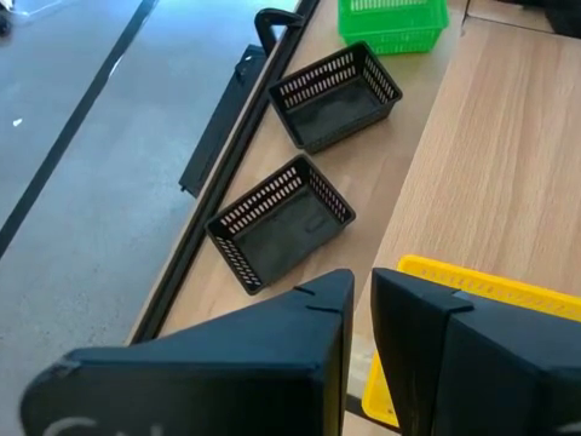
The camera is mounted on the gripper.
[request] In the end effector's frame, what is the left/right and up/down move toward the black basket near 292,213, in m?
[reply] 0.058 metres to the left, then 0.116 metres down
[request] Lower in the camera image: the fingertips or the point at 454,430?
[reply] the point at 454,430
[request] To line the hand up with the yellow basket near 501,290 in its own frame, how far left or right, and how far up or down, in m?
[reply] 0.106 metres to the right, then 0.076 metres down
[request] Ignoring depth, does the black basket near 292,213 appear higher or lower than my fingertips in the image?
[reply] higher
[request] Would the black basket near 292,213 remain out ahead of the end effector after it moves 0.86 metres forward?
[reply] nope
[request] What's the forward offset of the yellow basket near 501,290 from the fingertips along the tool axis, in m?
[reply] 0.133 metres
